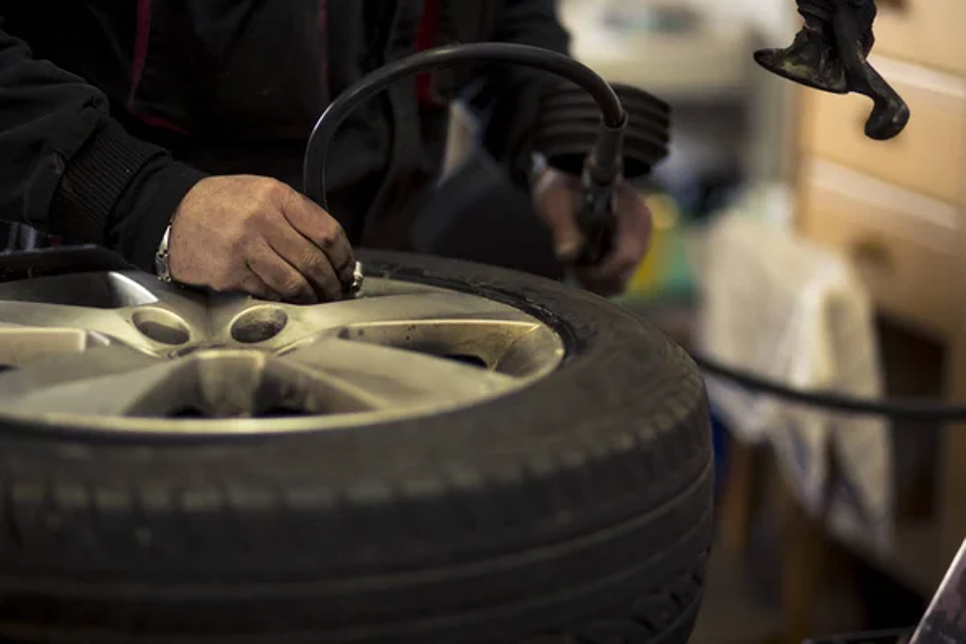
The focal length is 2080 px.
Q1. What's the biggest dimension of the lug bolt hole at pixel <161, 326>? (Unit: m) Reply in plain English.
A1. The physical length of the lug bolt hole at pixel <161, 326> comes to roughly 0.04 meters.

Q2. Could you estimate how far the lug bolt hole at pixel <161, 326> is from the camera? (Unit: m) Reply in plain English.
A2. From where the picture was taken, the lug bolt hole at pixel <161, 326> is about 1.21 meters away.

